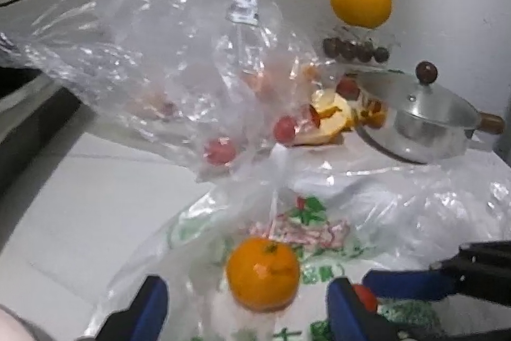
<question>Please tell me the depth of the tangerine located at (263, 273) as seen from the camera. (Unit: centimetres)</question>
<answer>17.8 cm</answer>
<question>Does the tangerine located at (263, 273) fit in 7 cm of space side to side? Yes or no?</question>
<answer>yes</answer>
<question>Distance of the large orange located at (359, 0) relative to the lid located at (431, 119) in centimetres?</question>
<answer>22.8 cm</answer>
